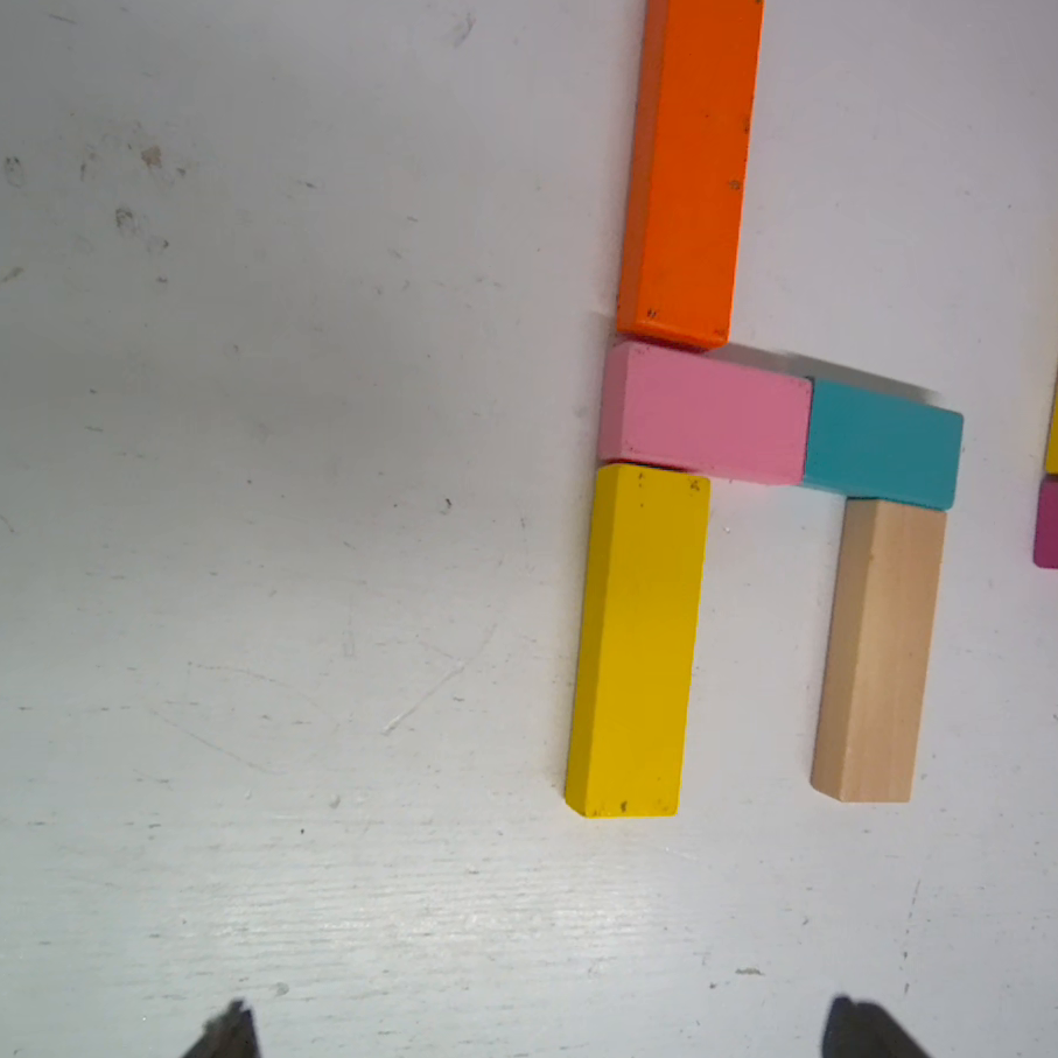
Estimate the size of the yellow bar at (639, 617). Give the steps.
True span: about 8.8 cm
Endpoints: (619, 815), (655, 469)
Apparent span = sqrt((655 - 619)^2 + (815 - 469)^2) = 348 px
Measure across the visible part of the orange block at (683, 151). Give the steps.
True span: about 3.1 cm
Endpoints: (635, 147), (746, 158)
Apparent span = sqrt((746 - 635)^2 + (158 - 147)^2) = 112 px
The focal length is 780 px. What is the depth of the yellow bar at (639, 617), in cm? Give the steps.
Distance from the camera = focal length * true span / apparent span = 780 * 8.8 / 348 = 19.7 cm
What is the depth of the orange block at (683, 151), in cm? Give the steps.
Distance from the camera = focal length * true span / apparent span = 780 * 3.1 / 112 = 21.6 cm
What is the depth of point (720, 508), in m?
0.231
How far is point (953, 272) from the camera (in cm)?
25.5
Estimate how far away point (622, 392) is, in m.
0.203
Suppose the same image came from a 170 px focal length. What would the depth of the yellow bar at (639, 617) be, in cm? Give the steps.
Distance from the camera = focal length * true span / apparent span = 170 * 8.8 / 348 = 4.3 cm
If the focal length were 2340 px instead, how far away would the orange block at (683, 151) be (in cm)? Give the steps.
Distance from the camera = focal length * true span / apparent span = 2340 * 3.1 / 112 = 64.8 cm
